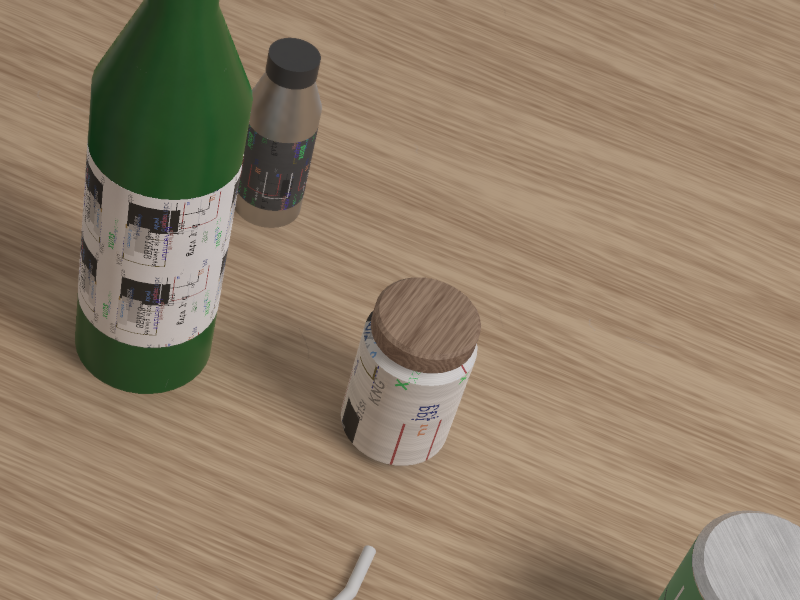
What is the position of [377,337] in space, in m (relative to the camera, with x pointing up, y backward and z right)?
(-0.019, -0.767, -0.011)

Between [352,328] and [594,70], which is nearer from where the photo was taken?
[352,328]

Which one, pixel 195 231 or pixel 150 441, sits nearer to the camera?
pixel 195 231

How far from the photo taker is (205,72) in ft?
2.229

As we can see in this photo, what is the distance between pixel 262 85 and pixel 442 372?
0.213 metres

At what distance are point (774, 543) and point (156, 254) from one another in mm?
327

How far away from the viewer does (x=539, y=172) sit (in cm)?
101.2

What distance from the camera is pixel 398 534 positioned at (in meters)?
0.795

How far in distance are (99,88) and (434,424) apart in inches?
9.78

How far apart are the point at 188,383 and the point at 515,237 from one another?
0.811 ft

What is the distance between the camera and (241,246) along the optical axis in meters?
0.912

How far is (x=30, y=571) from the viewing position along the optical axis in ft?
2.421

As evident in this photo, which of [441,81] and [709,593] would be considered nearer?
[709,593]

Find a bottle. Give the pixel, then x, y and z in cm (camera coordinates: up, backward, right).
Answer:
(280,135), at (9.5, -87.1, -6.9)

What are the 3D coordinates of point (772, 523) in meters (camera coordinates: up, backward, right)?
(-0.105, -0.709, 0.175)

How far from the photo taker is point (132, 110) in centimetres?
68.4

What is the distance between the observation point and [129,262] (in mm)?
748

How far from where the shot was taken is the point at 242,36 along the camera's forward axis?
3.427 feet
